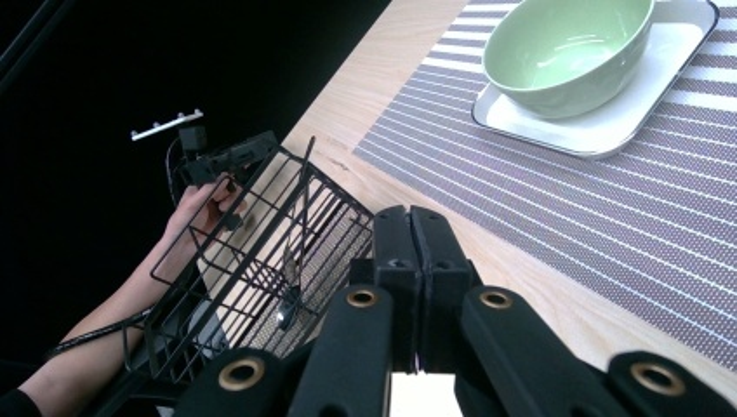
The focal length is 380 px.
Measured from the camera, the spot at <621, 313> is 23.3 cm away.
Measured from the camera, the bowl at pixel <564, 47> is 33.6 cm away.
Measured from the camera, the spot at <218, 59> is 107.7 cm away.
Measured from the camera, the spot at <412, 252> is 8.6 cm away.
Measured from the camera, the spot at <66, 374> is 48.1 cm away.
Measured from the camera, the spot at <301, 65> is 121.1 cm away.
